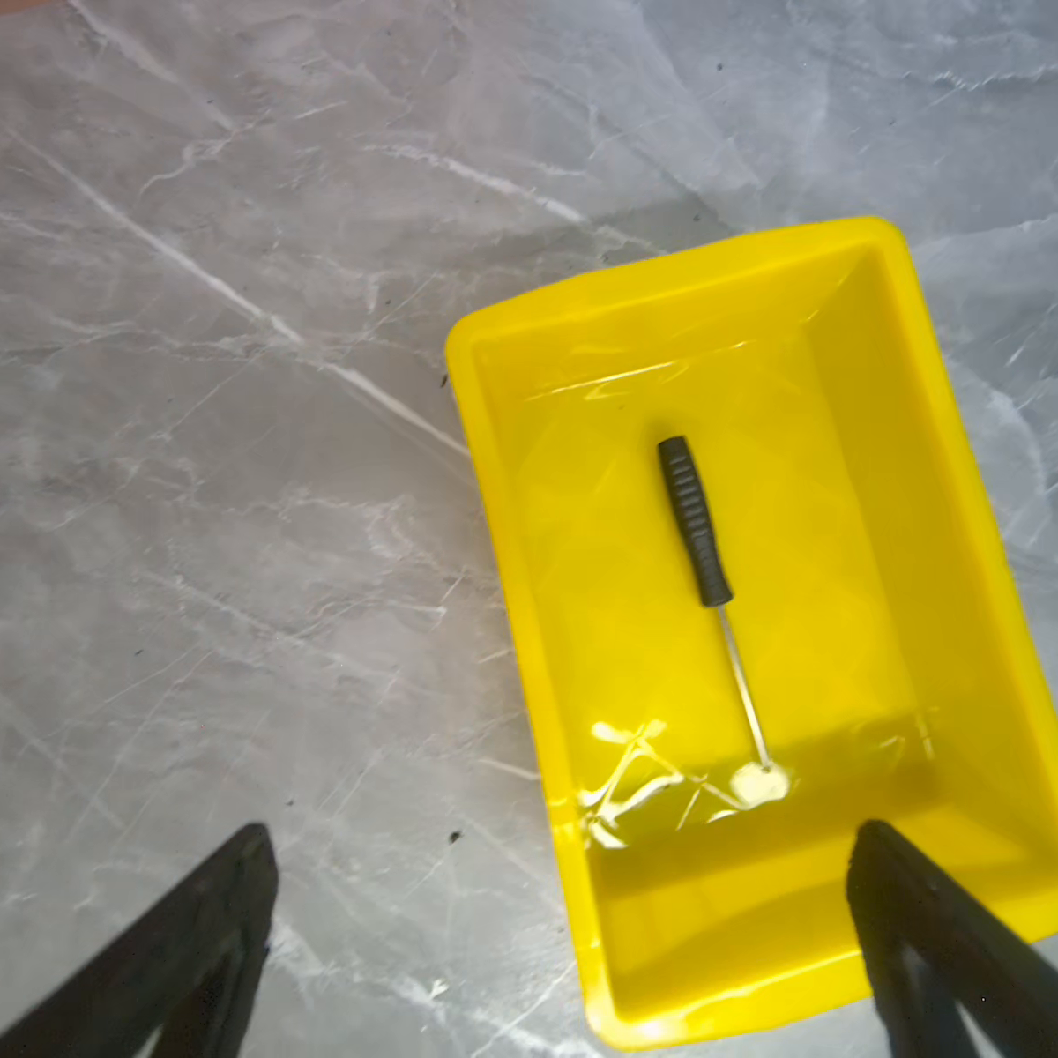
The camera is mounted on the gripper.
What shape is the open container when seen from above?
It is roughly rectangular with rounded corners.
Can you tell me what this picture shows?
A screwdriver with a black handle lies in a yellow plastic bin on a grey marbled surface, with two dark gripper fingers at the bottom edge.
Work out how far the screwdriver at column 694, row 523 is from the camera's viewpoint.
approximately 26.5 cm
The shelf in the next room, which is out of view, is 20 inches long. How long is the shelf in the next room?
The shelf is 20 inches long.
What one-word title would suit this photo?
Screwdriver
